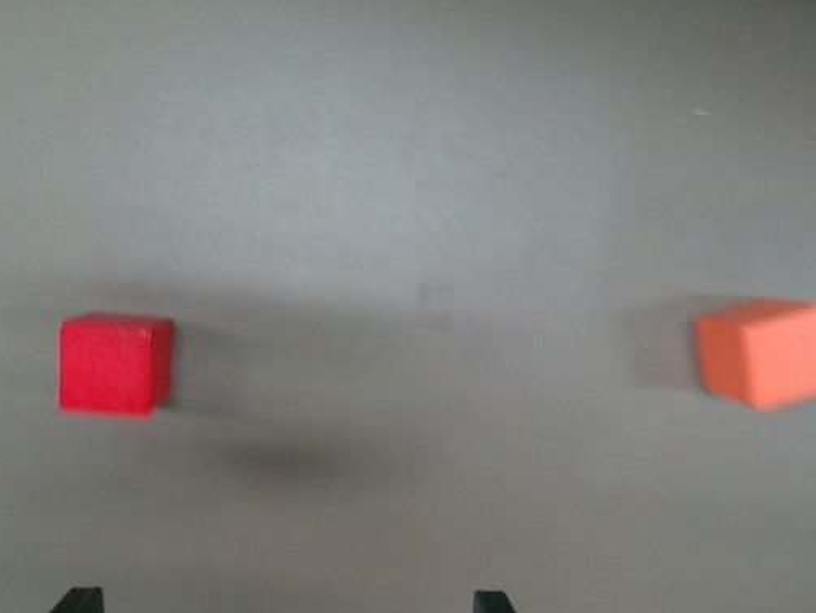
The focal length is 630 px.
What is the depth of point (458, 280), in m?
0.386
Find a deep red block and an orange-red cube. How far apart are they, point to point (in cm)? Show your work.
Deep red block: pixel (115, 356), depth ≈ 33.8 cm
Orange-red cube: pixel (768, 351), depth ≈ 34.8 cm
Difference across the image ≈ 36.1 cm
Depth difference = 34.8 - 33.8 = 1.0 cm
Total distance = sqrt(difference across the image^2 + depth difference^2) = sqrt(36.1^2 + 1.0^2) = 36.1 cm
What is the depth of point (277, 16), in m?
0.352
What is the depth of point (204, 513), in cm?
41.0
